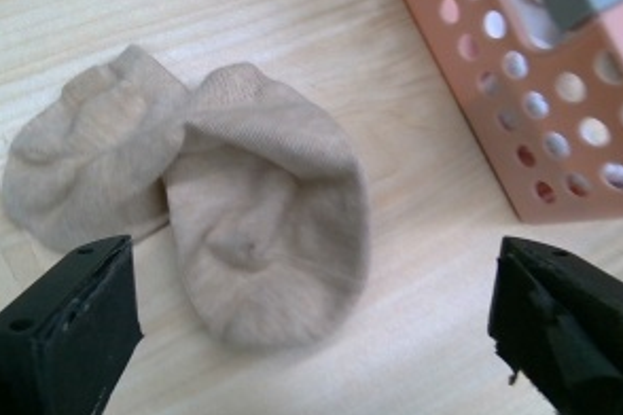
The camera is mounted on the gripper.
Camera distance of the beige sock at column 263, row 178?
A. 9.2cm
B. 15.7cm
B
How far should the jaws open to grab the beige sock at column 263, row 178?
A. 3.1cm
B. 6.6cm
B
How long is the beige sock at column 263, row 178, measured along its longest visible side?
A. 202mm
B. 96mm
B
